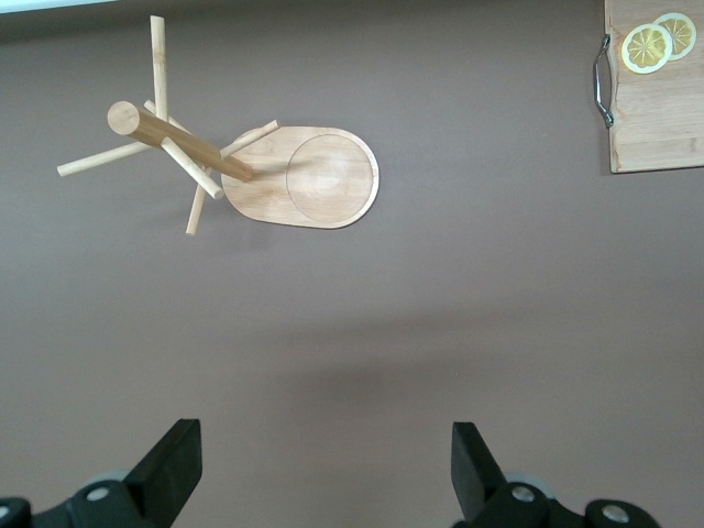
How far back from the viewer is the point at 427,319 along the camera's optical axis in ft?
1.969

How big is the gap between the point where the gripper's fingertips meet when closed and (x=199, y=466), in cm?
4.8

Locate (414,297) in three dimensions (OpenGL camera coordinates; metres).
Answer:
(0.082, -0.040, -0.599)

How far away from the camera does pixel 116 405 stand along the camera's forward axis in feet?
2.081

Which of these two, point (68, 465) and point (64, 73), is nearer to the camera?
point (64, 73)

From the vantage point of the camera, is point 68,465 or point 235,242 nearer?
point 235,242

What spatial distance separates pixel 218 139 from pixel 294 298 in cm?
24.8

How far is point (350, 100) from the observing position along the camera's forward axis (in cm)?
58.2

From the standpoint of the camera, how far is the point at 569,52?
0.561 meters

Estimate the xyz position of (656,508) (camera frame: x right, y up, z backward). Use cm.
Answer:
(42.8, -34.2, -60.3)

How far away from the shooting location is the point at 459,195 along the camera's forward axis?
0.584 meters

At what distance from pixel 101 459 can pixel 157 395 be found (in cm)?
13.7

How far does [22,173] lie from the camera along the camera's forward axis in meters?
0.614

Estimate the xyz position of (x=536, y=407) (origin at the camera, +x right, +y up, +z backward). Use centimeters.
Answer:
(25.6, -19.7, -60.1)

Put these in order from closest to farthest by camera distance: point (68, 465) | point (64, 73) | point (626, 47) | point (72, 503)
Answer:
point (72, 503)
point (626, 47)
point (64, 73)
point (68, 465)

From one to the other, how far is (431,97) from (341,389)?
1.401 ft

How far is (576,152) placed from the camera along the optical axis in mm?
571

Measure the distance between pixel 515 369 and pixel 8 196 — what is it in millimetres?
774

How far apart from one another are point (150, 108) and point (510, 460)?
2.131 ft

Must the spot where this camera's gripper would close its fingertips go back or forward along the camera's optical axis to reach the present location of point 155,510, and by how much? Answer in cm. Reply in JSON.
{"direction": "back", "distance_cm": 4.6}

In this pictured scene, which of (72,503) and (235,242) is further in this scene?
(235,242)

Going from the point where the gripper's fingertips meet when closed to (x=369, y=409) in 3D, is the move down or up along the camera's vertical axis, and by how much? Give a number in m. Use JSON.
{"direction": "down", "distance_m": 0.141}

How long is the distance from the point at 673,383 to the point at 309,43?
689 millimetres

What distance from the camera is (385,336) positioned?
605 mm

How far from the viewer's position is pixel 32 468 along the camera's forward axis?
0.648 meters

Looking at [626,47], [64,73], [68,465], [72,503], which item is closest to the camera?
[72,503]

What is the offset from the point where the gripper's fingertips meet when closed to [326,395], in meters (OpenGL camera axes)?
(-0.032, -0.121, -0.452)
